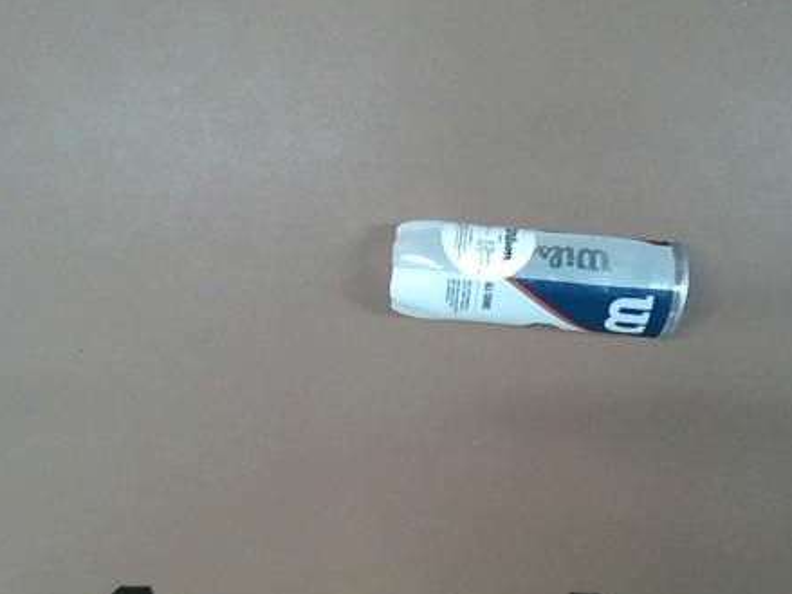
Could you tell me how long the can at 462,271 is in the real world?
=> ~21.4 centimeters.
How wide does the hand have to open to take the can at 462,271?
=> ~6.8 centimeters.
